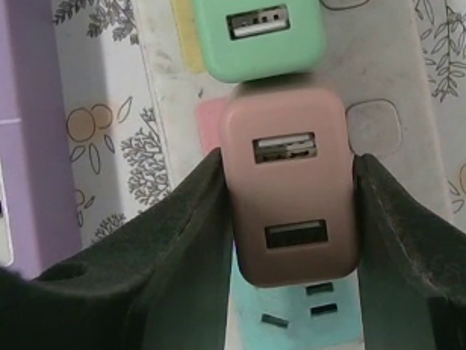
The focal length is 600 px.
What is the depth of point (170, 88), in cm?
17.3
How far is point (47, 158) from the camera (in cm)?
18.1
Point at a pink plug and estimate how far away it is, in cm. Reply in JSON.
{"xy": [282, 144], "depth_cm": 11.9}
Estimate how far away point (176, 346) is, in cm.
8.1
